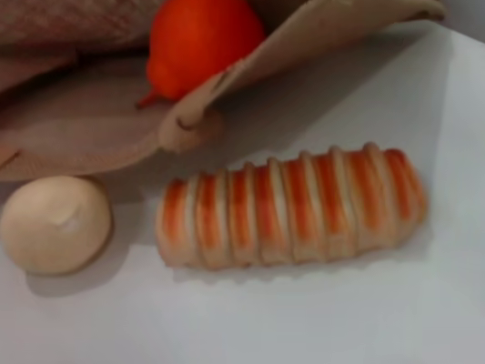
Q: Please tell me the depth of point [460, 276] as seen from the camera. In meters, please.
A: 0.273
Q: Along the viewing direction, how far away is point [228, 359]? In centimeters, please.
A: 27.4
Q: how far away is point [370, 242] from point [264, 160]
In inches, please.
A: 3.7
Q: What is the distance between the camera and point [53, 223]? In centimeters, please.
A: 29.7
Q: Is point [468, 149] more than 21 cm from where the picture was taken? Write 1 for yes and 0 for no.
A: 1
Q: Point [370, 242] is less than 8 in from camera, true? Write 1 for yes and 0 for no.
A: 0
